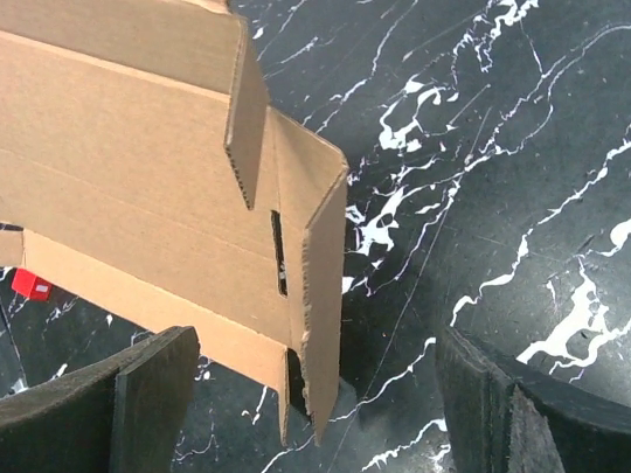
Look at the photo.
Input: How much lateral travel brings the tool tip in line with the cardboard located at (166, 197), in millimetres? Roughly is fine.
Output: 61 millimeters to the left
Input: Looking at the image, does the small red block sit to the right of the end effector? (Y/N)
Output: N
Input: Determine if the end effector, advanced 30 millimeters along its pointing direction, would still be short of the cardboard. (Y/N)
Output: Y
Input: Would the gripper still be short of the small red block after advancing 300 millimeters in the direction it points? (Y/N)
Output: N
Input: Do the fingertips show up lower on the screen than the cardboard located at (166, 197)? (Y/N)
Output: Y
